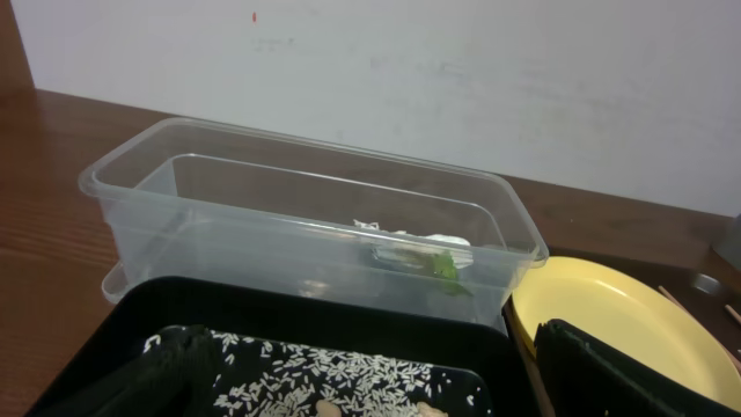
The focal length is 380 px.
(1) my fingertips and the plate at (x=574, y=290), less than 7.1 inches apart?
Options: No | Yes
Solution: No
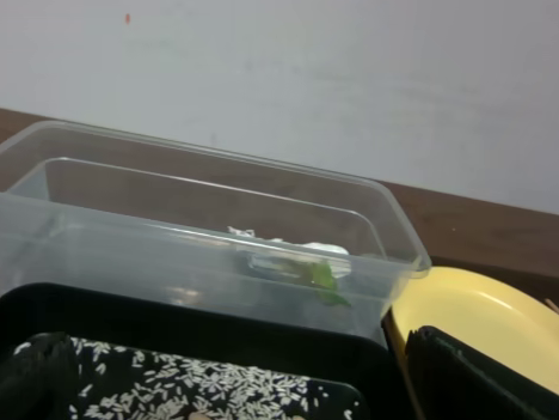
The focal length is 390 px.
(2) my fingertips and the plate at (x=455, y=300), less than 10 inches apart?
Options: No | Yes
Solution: No
